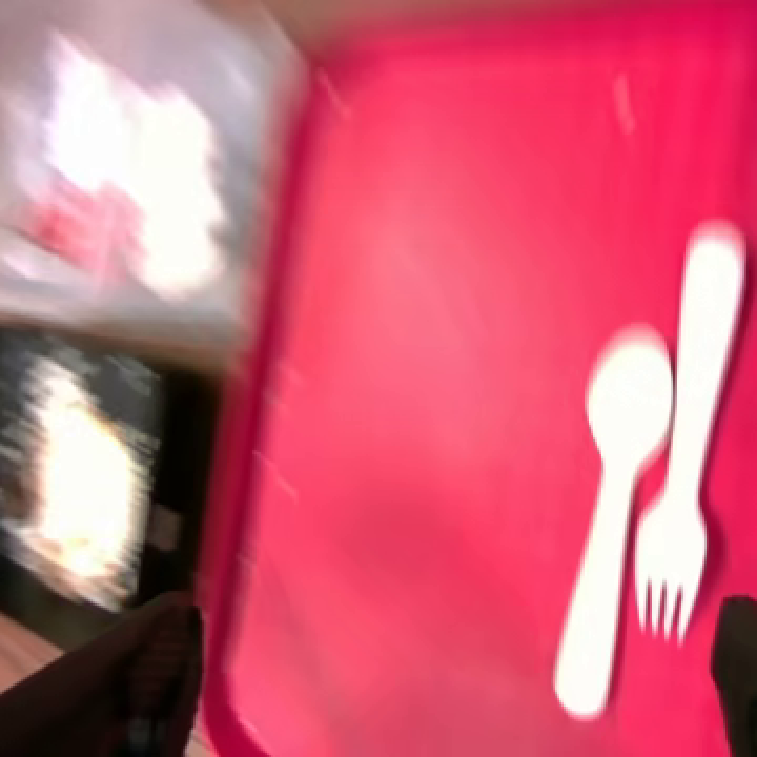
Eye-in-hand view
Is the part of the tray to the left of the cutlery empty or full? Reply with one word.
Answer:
Empty
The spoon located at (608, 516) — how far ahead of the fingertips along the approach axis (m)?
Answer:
About 0.163 metres.
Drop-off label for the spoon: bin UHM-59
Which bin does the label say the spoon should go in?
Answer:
The label says the spoon should go in bin UHM-59.
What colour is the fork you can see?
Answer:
The fork is white.
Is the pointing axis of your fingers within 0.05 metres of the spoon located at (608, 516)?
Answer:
no
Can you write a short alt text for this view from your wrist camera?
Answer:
A plastic spoon and fork lie side by side on a bright pinkish-red tray, with blurry shiny items off to the left.
